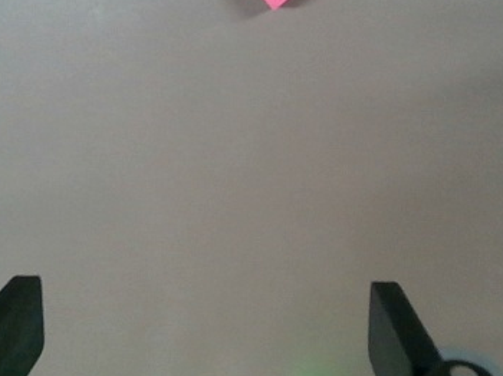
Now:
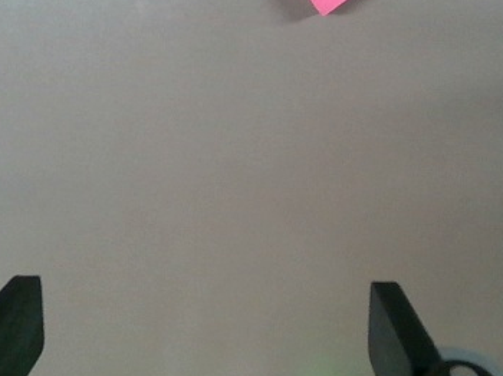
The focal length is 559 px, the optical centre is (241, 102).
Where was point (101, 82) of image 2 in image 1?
[65, 91]
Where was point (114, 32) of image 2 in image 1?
[74, 40]
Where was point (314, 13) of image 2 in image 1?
[266, 8]
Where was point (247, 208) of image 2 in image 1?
[220, 206]
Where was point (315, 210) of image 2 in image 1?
[286, 203]
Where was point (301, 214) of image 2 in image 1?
[273, 209]
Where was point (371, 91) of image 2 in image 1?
[332, 81]
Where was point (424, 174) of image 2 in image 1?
[392, 160]
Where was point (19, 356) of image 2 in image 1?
on the gripper
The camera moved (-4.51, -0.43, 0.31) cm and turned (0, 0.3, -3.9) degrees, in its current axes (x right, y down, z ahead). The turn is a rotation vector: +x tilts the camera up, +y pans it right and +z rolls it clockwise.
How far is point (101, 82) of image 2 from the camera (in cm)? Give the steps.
Match in image 1: (65, 91)
Lens distortion: small
Without the rotation = (65, 91) rotated by (0, -0.3, 3.9) degrees = (63, 79)
Shift in x = 63 − 101 = -38 px
Pixels from centre = 63 − 241 = -178 px
Depth = (focal length × move right − pixels from centre × move ahead) / shift = (559 × (-4.51) − (-178) × 0.31) / (-38) = (-2521.09 − (-55.18)) / (-38) = -2465.91 / (-38) = 64.9 cm
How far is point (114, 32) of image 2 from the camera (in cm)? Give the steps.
Match in image 1: (74, 40)
Lens distortion: small
Without the rotation = (74, 40) rotated by (0, -0.3, 3.9) degrees = (75, 29)
Shift in x = 75 − 114 = -39 px
Pixels from centre = 75 − 241 = -166 px
Depth = (focal length × move right − pixels from centre × move ahead) / shift = (559 × (-4.51) − (-166) × 0.31) / (-39) = (-2521.09 − (-51.46)) / (-39) = -2469.63 / (-39) = 63.3 cm
